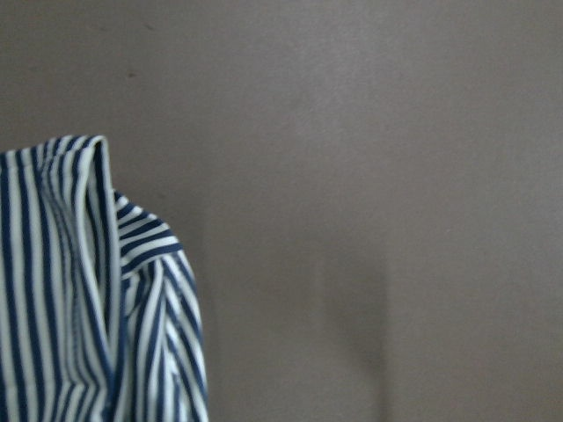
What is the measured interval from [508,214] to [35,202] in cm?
20.1

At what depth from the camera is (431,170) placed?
0.187m

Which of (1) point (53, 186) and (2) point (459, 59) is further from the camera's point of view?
(2) point (459, 59)

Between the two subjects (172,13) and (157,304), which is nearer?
(157,304)

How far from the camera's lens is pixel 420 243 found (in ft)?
0.600

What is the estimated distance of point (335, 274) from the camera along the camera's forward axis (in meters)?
0.175

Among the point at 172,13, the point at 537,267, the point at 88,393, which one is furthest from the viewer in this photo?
the point at 537,267

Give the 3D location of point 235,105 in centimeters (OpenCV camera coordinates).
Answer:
(-2.0, -4.4, 17.1)

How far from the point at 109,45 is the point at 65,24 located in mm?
18

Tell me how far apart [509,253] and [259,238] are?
0.118 meters

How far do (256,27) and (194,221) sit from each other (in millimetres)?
88

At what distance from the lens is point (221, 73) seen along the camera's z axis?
0.171m

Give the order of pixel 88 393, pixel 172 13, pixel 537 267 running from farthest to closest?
pixel 537 267
pixel 172 13
pixel 88 393

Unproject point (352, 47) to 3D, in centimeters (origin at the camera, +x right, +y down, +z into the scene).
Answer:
(3.1, -7.4, 18.4)

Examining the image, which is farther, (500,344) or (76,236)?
(500,344)

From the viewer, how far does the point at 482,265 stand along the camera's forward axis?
18.8 centimetres

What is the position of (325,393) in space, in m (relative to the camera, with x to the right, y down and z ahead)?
(0.018, 0.076, 0.169)

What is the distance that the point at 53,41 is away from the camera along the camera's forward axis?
16.0 centimetres

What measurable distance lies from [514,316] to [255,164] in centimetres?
13.9

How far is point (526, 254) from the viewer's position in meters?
0.193

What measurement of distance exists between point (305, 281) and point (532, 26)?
6.79 inches

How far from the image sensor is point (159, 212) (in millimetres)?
162

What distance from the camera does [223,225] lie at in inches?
6.55
